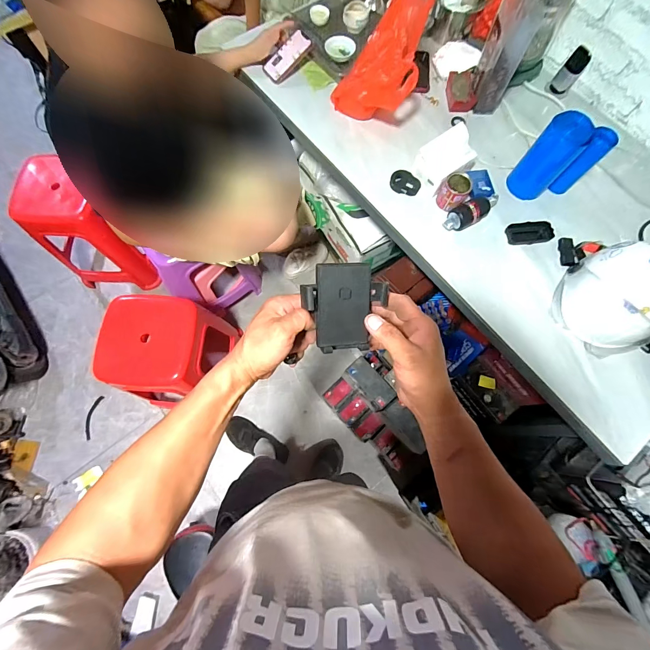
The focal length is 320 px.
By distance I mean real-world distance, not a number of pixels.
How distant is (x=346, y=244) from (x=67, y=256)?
1230 mm

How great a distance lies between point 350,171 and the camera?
0.855 meters

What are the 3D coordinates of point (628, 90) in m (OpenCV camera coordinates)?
(0.825, -0.637, 0.883)

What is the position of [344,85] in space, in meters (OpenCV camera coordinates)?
(0.054, -0.653, 0.886)

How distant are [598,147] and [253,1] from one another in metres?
1.294

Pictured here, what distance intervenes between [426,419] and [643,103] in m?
1.142

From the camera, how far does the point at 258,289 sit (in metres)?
1.528

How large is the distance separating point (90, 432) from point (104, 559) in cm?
134.1

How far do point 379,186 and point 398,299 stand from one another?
0.560 m

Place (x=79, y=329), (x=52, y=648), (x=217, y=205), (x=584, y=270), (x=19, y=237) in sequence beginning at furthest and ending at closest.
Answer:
(x=19, y=237) > (x=79, y=329) > (x=217, y=205) > (x=584, y=270) > (x=52, y=648)

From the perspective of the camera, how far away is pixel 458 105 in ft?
2.948

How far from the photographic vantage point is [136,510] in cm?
30.0

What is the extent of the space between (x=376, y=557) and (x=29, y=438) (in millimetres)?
1636

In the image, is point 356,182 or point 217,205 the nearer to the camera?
point 356,182

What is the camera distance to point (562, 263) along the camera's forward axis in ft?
2.596

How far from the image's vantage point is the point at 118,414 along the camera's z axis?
4.574 feet

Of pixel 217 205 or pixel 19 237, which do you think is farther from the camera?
pixel 19 237

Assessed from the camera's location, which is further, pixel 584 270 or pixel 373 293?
pixel 584 270

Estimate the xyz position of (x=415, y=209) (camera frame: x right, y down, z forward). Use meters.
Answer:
(0.232, -0.297, 0.833)

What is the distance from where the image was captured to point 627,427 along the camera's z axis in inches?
27.06

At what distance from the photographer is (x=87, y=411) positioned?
4.568 ft

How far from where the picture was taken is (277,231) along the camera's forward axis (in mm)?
1306

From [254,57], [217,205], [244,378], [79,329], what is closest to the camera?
[244,378]
